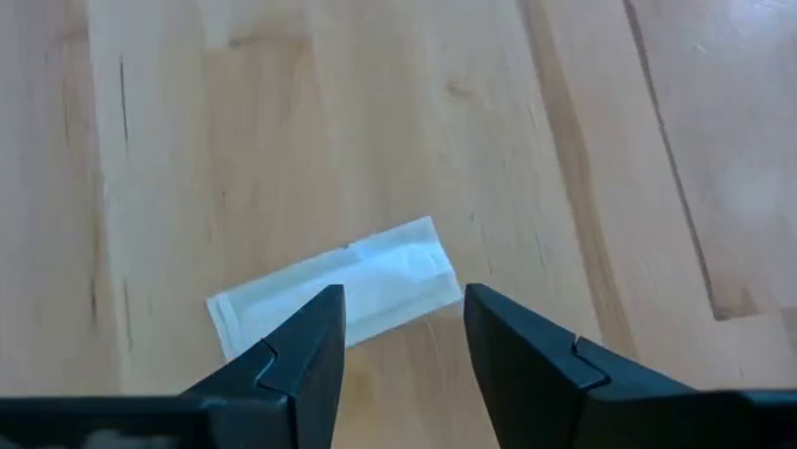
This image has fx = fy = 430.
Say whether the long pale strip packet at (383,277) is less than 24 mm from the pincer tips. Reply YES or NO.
NO
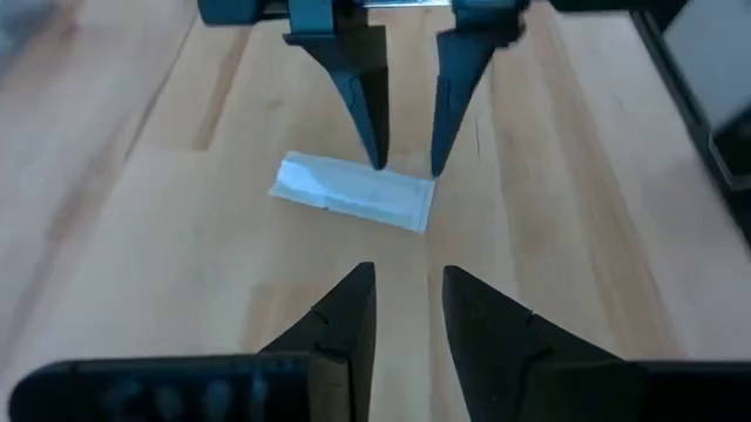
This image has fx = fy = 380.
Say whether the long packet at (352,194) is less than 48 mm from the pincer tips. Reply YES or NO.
NO
